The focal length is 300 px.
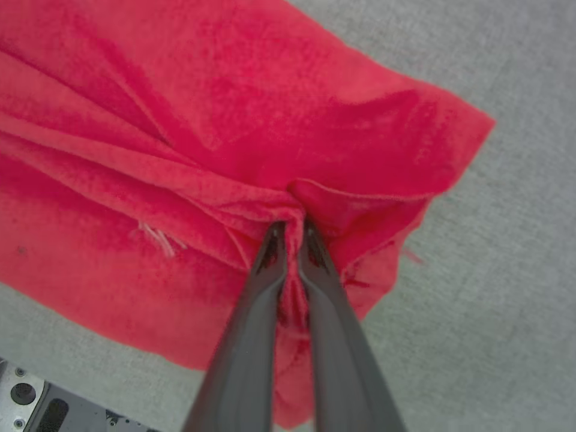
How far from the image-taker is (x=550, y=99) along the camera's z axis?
109 millimetres

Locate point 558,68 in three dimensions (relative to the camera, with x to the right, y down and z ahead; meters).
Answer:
(0.105, -0.057, 0.108)

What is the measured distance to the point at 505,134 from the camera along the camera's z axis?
109mm

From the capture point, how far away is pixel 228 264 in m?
0.11

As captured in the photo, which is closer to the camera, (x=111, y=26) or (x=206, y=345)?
(x=111, y=26)

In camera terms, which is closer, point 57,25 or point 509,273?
point 57,25

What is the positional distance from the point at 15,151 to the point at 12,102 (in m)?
0.02

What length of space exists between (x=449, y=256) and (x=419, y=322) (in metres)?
0.03

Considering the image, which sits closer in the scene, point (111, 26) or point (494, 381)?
point (111, 26)

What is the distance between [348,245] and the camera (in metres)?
0.10

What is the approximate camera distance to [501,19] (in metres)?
0.10

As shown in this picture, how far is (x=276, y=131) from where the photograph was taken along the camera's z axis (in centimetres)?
10.0

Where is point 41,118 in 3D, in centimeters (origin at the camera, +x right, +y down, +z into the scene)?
(-8.6, -3.4, 9.8)

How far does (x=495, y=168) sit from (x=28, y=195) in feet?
0.57

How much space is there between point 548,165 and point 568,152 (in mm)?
11

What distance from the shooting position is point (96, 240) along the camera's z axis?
0.11 m

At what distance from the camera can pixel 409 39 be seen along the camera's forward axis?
0.10 meters

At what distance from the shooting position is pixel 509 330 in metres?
0.12

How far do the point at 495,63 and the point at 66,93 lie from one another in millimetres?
154

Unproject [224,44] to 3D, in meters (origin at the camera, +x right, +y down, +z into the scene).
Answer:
(-0.021, -0.057, 0.096)

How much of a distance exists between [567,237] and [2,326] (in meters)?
0.24
